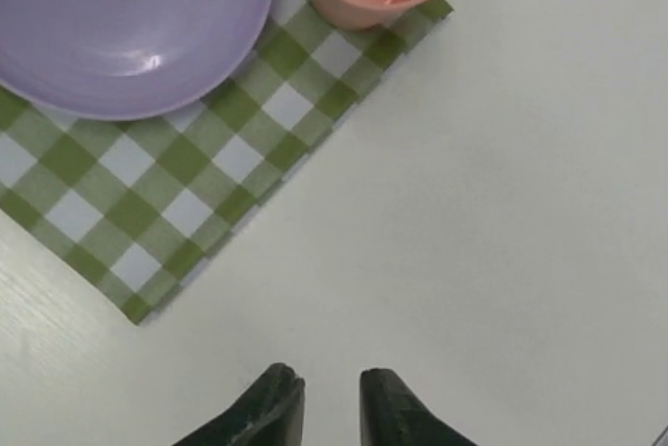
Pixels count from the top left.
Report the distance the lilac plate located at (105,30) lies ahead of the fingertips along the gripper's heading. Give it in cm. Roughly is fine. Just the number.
27
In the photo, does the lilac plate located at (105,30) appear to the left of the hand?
yes
